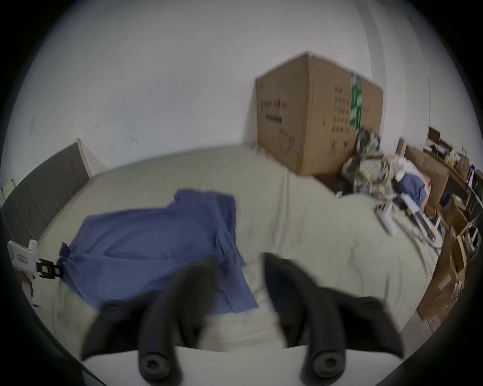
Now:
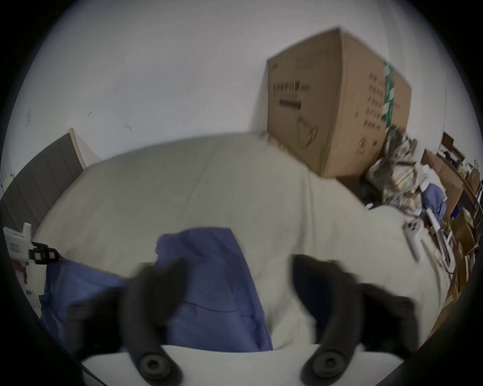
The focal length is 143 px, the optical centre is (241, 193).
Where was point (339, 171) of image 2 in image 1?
[314, 170]
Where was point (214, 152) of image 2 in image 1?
[213, 161]
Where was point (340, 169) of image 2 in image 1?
[314, 167]
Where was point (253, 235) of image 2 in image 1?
[245, 214]
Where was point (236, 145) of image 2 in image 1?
[230, 155]
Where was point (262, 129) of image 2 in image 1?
[252, 140]
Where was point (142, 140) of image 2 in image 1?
[147, 152]
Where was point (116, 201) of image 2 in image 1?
[134, 200]
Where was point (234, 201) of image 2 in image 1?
[230, 194]
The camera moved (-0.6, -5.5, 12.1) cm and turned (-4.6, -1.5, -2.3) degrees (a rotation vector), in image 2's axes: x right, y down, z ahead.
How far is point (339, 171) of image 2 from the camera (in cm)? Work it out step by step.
Same point in image 1: (314, 170)
Lens distortion: too large to triangulate
Depth: about 40.8 cm
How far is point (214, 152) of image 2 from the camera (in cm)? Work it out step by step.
Same point in image 1: (213, 161)
Lens distortion: small
Without the rotation = (213, 161) rotated by (4.6, 1.5, 2.3) degrees = (218, 148)
Shift in x = 218 - 214 = 4 px, too small to triangulate
Depth: about 58.4 cm
